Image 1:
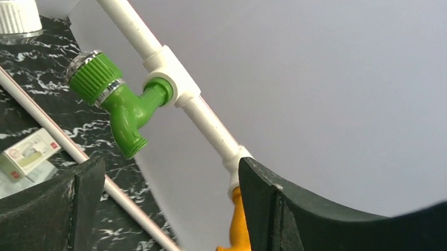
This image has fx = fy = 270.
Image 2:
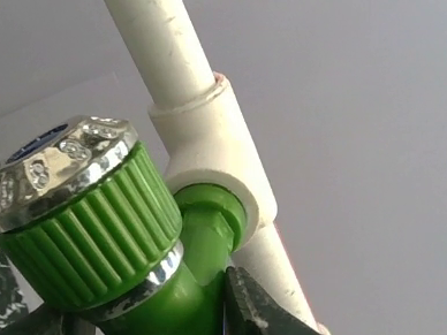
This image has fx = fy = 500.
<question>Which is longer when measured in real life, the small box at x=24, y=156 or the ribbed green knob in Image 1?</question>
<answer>the small box</answer>
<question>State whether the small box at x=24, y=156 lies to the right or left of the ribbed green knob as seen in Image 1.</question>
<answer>left</answer>
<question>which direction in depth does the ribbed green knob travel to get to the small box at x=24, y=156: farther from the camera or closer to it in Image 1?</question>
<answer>farther</answer>
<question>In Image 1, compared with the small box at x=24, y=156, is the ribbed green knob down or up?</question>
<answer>up</answer>
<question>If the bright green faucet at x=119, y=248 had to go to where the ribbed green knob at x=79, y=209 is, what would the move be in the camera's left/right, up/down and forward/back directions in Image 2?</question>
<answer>0.7 cm left, 0.8 cm up and 0.5 cm back</answer>
